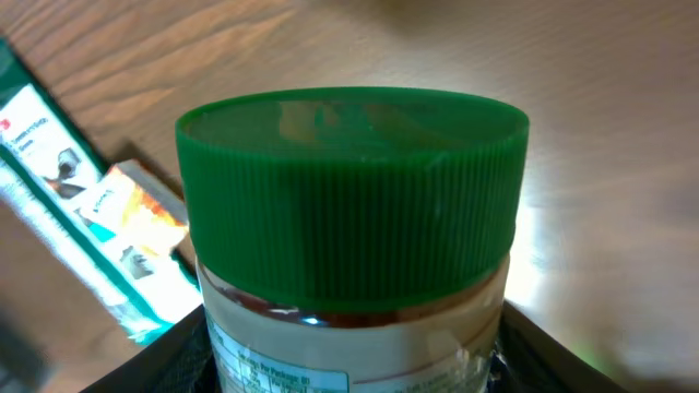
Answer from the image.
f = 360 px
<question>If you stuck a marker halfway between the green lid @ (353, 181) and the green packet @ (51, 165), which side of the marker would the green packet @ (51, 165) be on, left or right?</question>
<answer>left</answer>
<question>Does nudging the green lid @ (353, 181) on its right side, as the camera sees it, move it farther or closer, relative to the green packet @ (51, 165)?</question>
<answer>closer</answer>
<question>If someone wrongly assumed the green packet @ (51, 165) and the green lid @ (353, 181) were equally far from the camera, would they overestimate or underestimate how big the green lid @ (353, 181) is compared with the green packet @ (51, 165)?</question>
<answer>overestimate</answer>
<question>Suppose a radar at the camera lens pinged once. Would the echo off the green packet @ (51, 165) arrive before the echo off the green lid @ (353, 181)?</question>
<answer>no</answer>
